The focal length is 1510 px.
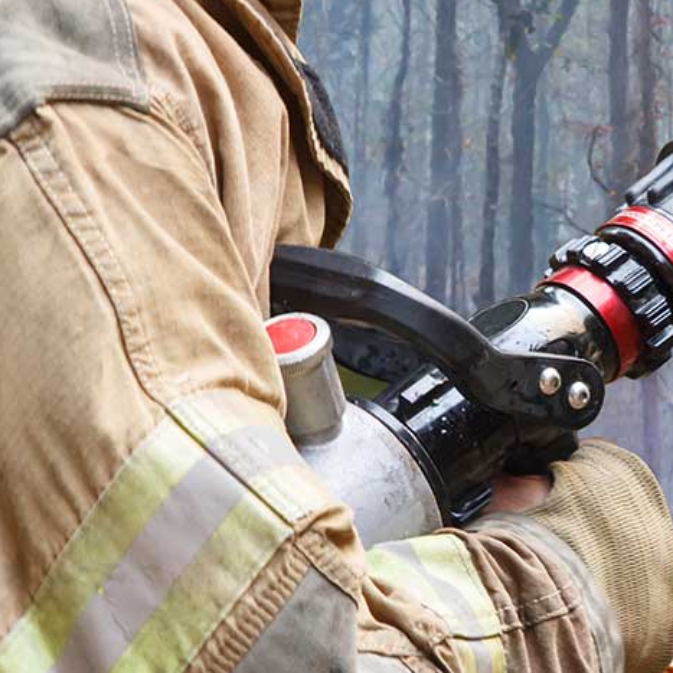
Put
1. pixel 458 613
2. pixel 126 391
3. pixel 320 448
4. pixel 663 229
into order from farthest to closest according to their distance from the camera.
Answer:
pixel 663 229
pixel 320 448
pixel 458 613
pixel 126 391

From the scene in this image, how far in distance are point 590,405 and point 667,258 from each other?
32cm

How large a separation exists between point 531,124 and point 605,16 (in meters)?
0.69

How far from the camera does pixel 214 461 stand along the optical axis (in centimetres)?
104

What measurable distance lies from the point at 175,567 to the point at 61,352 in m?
0.17

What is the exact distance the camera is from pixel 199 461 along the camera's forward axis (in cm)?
103

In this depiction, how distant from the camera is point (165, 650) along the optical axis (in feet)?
3.40

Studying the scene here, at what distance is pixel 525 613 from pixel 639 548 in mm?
245

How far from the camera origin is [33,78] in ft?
3.57

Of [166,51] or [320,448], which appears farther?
[320,448]

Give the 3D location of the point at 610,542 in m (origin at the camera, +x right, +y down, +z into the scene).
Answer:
(0.27, 0.20, 1.47)

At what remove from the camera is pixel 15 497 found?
1044 mm

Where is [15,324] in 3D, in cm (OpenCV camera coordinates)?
(-22, -1, 105)

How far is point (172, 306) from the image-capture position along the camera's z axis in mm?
1067

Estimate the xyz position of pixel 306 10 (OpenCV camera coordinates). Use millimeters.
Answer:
(-161, -1733, 7996)

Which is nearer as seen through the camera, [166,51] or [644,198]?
[166,51]

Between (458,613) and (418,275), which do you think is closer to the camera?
(458,613)

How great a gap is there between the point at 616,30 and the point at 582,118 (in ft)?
1.61

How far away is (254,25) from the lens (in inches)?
55.1

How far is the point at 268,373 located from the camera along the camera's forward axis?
1141 mm

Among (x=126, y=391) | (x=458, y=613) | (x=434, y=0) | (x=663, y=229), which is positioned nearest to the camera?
(x=126, y=391)

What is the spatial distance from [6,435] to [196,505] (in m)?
0.14

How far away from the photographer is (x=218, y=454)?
104 cm
